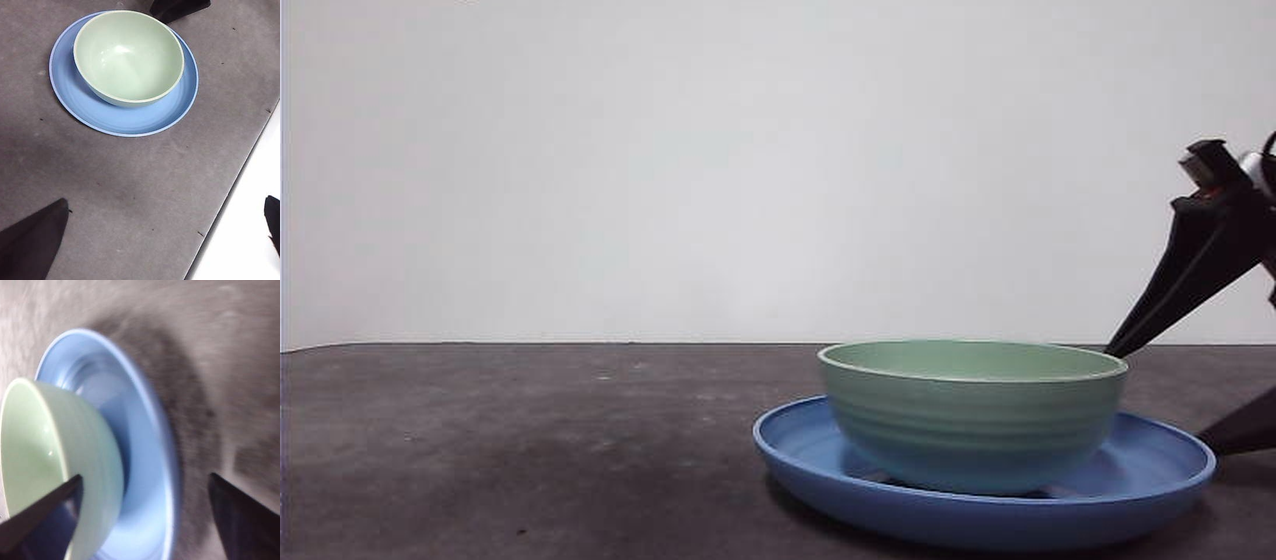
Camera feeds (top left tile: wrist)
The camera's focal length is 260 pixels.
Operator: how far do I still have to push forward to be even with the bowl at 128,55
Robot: About 30 cm
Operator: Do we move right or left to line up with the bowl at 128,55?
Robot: Left
